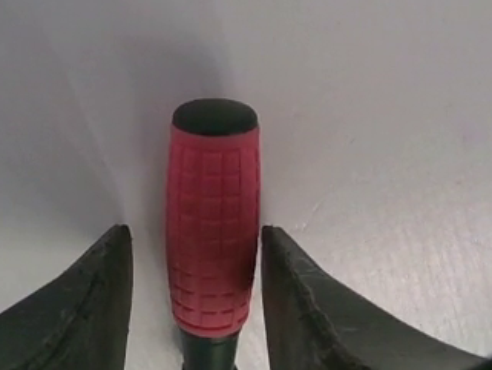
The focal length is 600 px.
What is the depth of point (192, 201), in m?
0.126
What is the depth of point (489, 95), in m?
0.145
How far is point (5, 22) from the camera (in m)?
0.126
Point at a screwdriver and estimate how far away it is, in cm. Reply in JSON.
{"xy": [215, 146], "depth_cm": 12.1}
